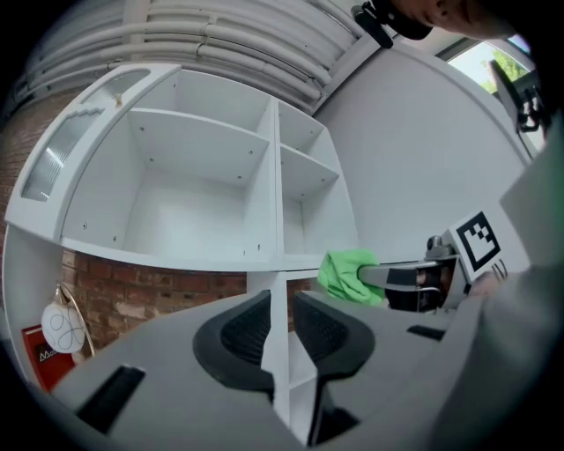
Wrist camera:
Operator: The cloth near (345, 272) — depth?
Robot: Its depth is about 170 mm.
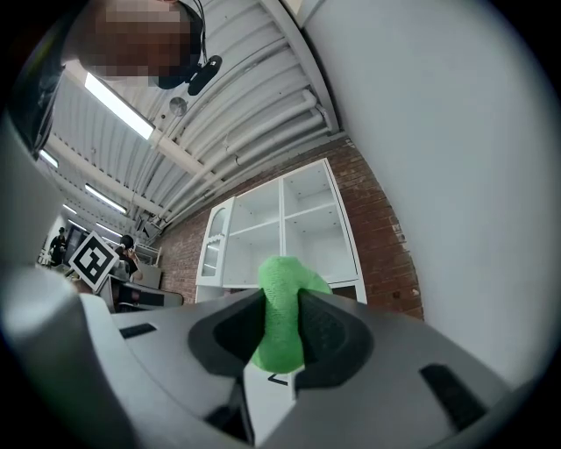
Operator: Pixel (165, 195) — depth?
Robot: Its depth is about 2294 mm.
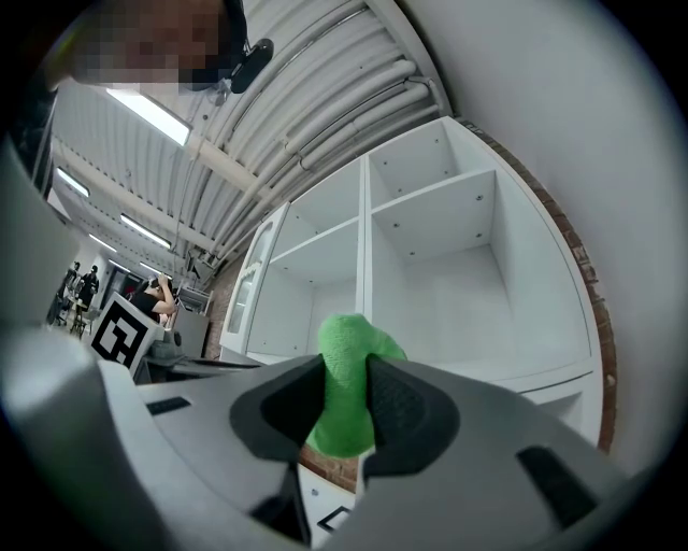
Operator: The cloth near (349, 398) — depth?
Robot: Its depth is about 87 mm.
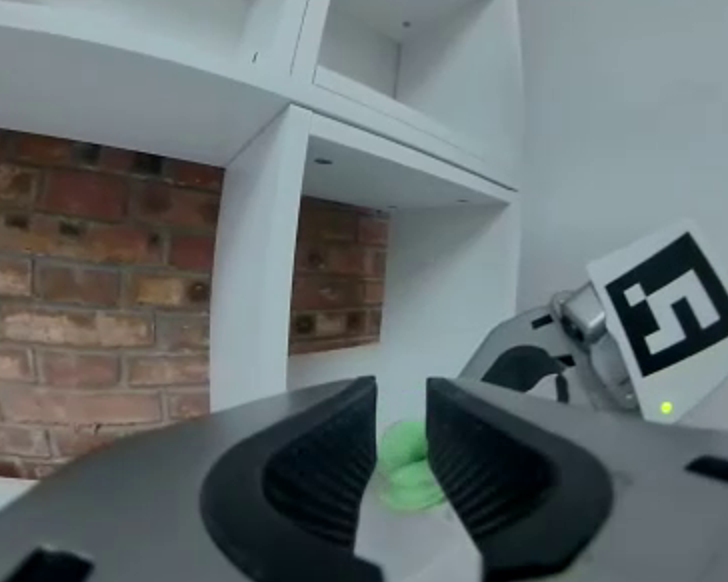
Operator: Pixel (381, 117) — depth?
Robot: Its depth is about 196 mm.
